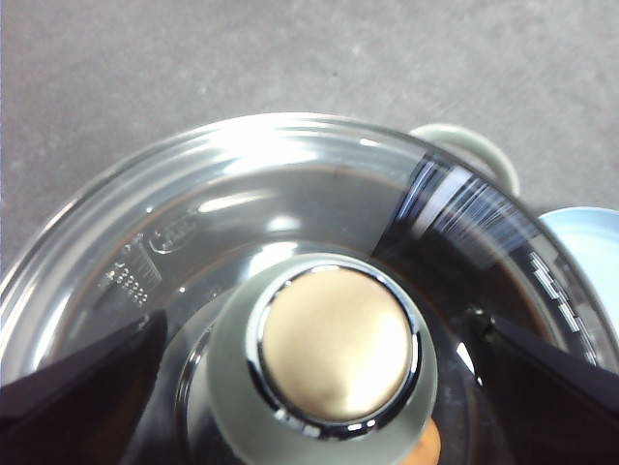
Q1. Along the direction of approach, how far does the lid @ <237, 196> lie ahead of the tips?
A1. approx. 88 millimeters

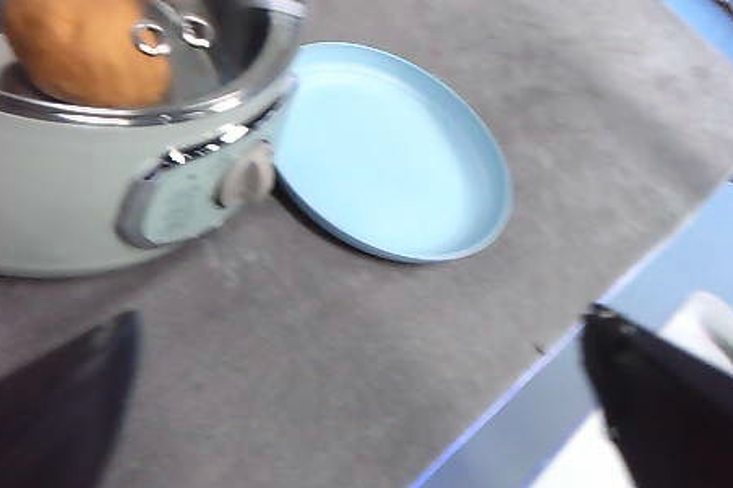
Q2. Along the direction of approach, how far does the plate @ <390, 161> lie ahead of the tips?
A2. approx. 398 millimeters

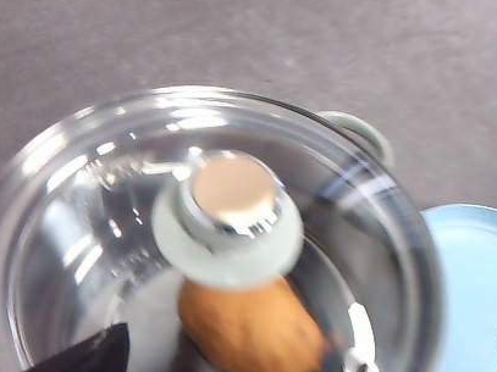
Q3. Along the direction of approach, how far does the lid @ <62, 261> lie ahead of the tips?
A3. approx. 168 millimeters

